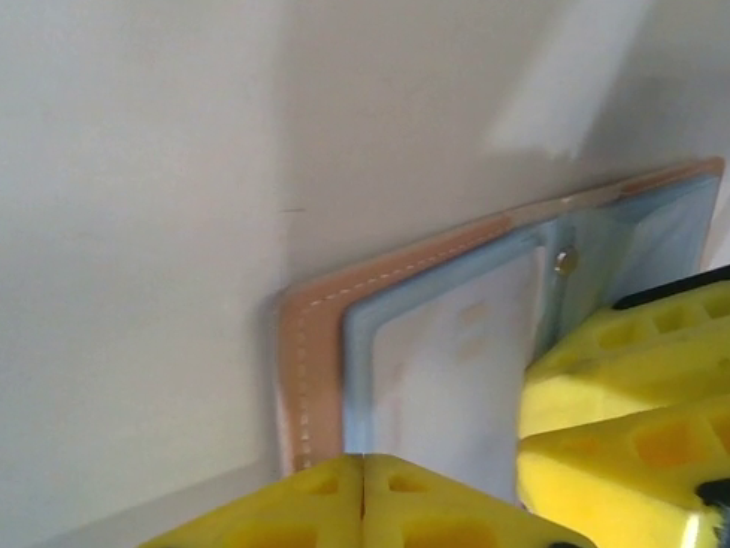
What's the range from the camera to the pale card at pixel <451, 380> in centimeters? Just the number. 12
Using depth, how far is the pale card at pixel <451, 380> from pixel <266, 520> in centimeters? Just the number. 6
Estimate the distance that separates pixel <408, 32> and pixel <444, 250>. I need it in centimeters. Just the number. 4
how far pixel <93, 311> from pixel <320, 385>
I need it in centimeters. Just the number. 4
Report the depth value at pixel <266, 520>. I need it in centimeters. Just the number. 7
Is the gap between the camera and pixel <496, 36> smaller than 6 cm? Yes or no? no
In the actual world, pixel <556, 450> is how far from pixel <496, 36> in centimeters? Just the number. 8
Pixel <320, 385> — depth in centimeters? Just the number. 10
